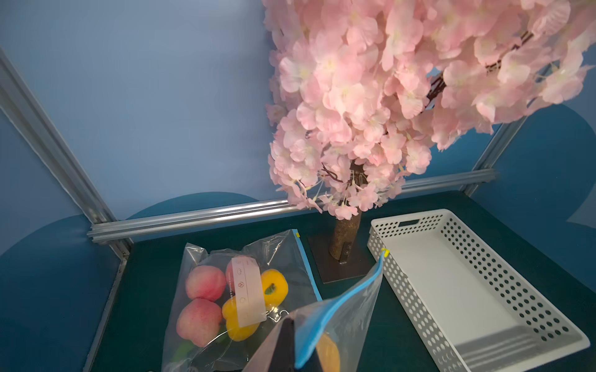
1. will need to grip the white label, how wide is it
approx. 1.9 inches
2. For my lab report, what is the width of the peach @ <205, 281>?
approx. 2.9 inches
